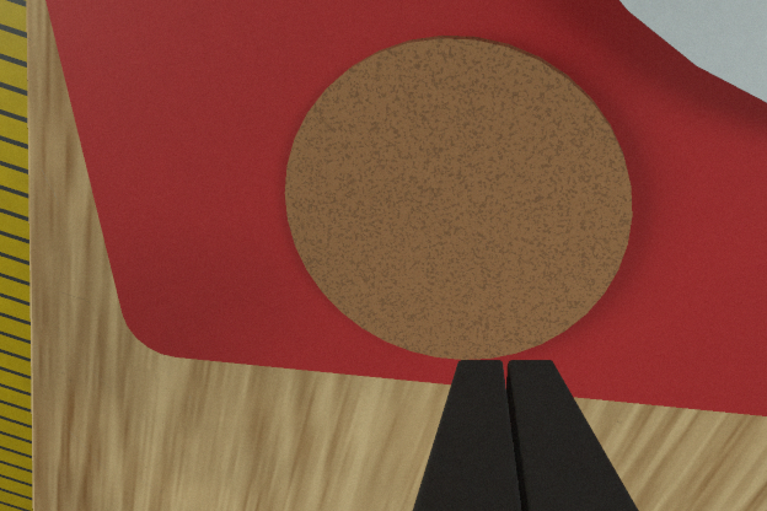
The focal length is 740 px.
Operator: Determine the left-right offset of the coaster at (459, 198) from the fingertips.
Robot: 6 mm left
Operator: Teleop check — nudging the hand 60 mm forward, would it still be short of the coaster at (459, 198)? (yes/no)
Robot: yes
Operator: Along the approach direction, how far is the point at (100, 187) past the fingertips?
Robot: approx. 122 mm
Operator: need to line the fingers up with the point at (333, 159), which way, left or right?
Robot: left
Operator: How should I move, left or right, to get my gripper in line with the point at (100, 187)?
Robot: left
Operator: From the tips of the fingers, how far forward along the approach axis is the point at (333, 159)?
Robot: approx. 106 mm
